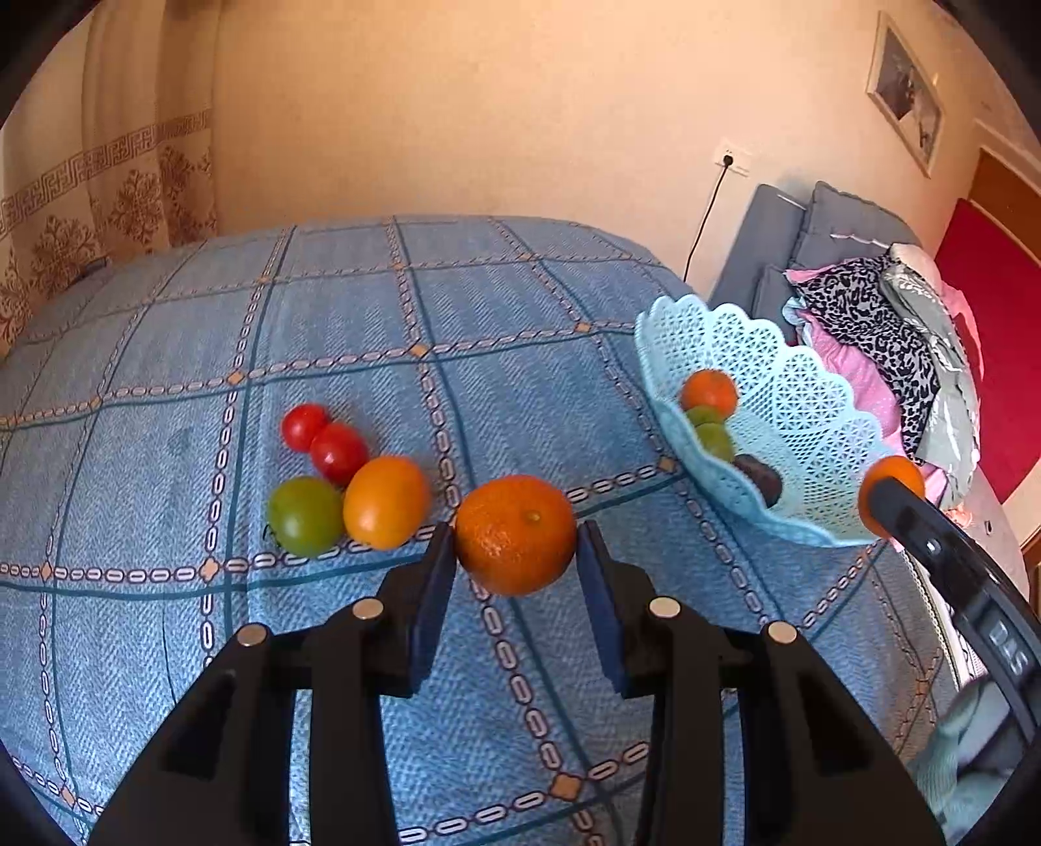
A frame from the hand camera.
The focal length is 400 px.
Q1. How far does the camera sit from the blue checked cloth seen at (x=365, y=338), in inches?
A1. roughly 10.2 inches

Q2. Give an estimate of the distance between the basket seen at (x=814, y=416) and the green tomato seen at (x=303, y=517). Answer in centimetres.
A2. roughly 35.3 centimetres

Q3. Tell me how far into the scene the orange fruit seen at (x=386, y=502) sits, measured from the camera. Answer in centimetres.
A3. roughly 15.5 centimetres

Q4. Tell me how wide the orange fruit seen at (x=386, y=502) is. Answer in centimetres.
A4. roughly 3.5 centimetres

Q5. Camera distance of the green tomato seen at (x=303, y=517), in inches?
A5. roughly 5.7 inches

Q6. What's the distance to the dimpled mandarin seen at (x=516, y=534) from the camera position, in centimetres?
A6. roughly 11.4 centimetres

